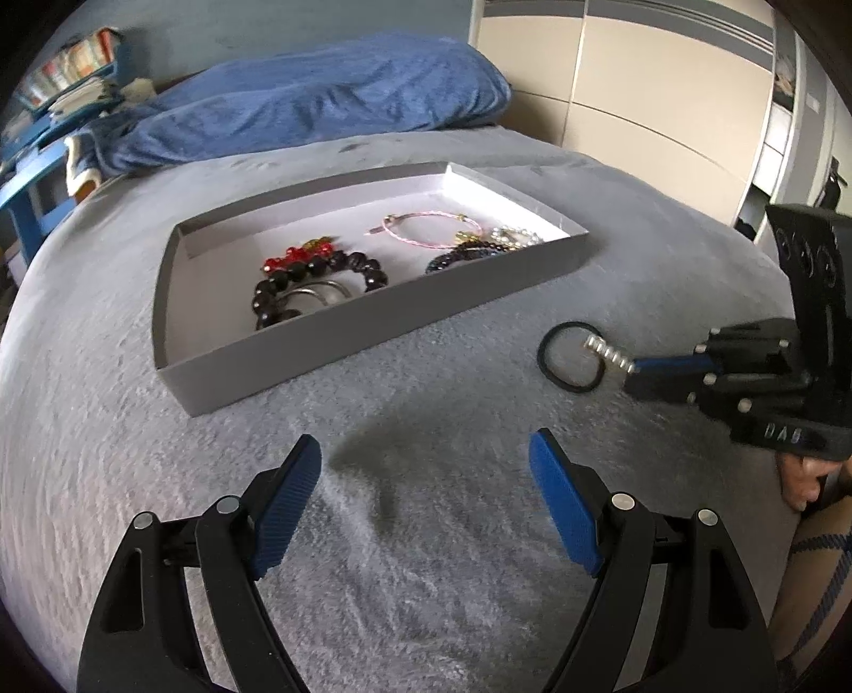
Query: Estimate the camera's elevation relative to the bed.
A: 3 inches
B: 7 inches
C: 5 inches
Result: C
